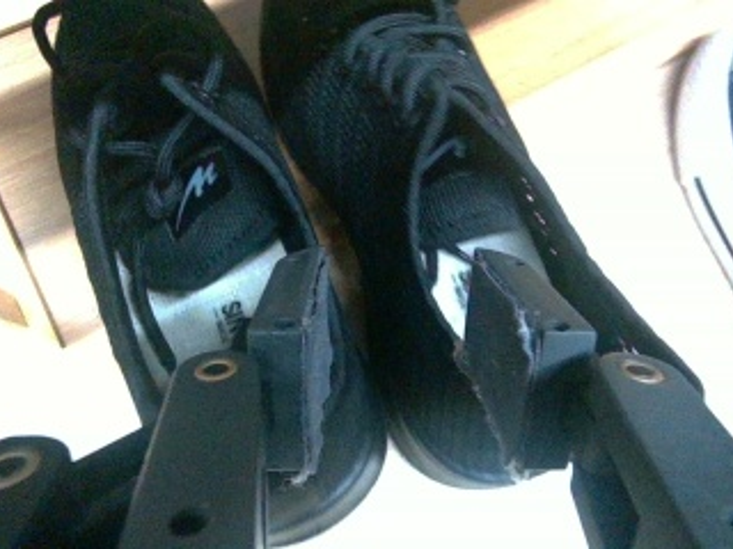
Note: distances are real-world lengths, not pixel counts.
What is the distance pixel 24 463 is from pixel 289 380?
3.5cm

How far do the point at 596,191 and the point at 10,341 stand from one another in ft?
0.985

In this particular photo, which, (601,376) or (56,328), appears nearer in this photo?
(601,376)

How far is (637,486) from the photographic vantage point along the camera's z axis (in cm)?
5.7

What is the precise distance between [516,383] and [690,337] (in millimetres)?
211

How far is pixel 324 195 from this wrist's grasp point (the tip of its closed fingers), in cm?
12.8

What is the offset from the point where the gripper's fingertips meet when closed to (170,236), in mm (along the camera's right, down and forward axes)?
(-78, -21, 66)

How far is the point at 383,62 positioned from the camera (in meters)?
0.192

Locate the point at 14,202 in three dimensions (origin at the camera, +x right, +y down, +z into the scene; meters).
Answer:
(-0.175, -0.036, 0.241)

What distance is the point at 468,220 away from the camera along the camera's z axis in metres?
0.171

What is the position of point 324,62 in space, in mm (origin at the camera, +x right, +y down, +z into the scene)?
(-18, -88, 206)

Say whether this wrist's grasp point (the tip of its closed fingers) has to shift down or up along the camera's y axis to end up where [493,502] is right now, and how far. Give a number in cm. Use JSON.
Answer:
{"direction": "down", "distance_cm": 9.0}

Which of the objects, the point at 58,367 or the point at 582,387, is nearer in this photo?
the point at 582,387

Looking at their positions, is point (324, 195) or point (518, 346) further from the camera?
point (324, 195)

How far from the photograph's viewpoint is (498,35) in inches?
11.77

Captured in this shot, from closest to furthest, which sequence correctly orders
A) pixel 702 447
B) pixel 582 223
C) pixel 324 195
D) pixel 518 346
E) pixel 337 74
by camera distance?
pixel 702 447, pixel 518 346, pixel 337 74, pixel 324 195, pixel 582 223

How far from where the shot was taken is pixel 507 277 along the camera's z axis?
0.092 m

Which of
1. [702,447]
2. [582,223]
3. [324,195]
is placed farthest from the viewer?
[582,223]

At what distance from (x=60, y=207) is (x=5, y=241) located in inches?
1.14

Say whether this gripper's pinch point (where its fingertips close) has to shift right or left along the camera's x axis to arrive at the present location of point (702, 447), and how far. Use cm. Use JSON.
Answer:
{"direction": "right", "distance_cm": 3.2}

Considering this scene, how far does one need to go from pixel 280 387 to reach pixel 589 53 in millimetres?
305

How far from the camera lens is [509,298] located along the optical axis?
8.5 cm

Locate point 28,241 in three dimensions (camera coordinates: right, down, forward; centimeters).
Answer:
(-16.3, -1.6, 23.4)

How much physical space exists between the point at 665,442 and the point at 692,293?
0.233 meters

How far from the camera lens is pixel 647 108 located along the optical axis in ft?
0.948

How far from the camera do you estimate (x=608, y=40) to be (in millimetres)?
303

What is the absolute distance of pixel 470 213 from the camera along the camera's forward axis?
6.73 inches
